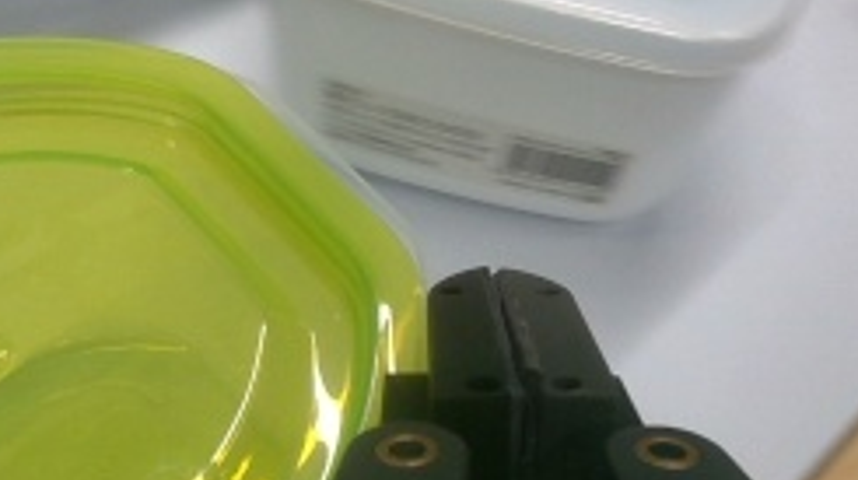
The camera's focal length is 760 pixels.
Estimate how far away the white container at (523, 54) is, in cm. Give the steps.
Real size ≈ 9.5 cm
Edge pixels: (281, 77), (737, 77)
Size in the image = 737 - 281 = 456 px
Distance from the camera = focal length × real size / size in the image = 760 × 9.5 / 456 = 15.8 cm
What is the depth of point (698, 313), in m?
0.188
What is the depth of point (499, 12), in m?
0.137
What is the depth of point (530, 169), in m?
0.171
